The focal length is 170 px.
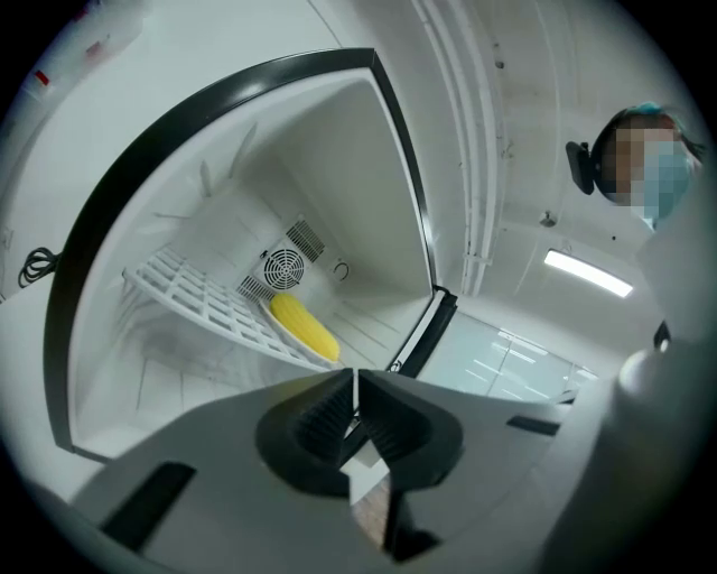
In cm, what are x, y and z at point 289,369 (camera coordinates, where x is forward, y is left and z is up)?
(37.9, 17.2, -20.4)

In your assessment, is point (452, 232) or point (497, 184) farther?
point (452, 232)

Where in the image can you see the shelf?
(197, 299)

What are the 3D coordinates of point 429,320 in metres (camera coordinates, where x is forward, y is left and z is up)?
(0.337, -0.149, -0.068)

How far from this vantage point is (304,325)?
25.2cm

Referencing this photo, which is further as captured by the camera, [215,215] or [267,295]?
[267,295]

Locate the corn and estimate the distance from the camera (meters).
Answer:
[305,324], 0.254 meters

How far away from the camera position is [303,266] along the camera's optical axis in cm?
34.0

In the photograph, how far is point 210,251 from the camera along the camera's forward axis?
21.2 cm

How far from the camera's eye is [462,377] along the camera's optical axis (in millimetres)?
2147

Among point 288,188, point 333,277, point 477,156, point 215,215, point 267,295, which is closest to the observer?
point 215,215

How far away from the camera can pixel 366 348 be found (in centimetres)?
34.1

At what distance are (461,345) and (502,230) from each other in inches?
73.36

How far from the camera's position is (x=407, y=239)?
0.806 feet

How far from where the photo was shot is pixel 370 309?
1.272ft

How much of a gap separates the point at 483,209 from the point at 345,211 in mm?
1854

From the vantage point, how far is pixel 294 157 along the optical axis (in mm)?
212

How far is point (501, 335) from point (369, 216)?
3.113 m

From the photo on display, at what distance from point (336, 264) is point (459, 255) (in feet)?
9.318
